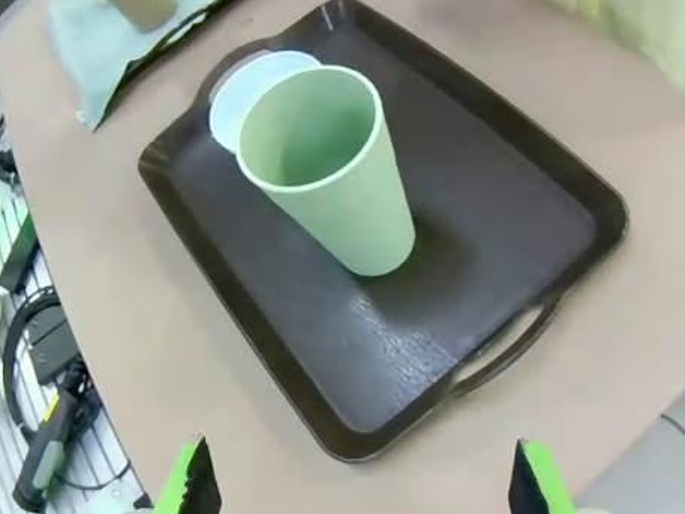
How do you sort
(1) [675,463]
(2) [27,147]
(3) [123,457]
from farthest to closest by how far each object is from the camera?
(1) [675,463]
(2) [27,147]
(3) [123,457]

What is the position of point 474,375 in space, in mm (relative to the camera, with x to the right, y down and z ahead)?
(88, 78, 347)

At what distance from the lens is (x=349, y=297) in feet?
1.40

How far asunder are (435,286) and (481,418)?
0.347 feet

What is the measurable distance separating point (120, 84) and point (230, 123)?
268 mm

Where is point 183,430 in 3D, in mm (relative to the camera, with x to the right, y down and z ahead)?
(-136, 146, 433)

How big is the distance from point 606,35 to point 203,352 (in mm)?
475

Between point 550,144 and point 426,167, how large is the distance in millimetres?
106

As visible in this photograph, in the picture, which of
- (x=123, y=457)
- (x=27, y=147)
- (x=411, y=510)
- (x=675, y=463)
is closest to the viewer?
(x=411, y=510)

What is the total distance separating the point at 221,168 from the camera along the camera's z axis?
0.52m

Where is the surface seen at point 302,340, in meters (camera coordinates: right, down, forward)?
(-0.032, 0.066, 0.427)

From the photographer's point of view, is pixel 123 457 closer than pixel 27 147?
Yes

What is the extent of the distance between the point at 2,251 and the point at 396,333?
30.01 inches

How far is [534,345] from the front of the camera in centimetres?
37.2

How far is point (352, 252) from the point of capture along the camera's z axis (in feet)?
1.24

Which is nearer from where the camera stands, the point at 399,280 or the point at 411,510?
the point at 411,510

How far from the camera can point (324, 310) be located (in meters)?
0.43

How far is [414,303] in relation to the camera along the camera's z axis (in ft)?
1.35

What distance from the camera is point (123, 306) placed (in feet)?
1.65

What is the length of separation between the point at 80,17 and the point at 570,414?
838 mm

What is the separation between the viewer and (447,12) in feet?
1.68

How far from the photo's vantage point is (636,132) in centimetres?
40.6
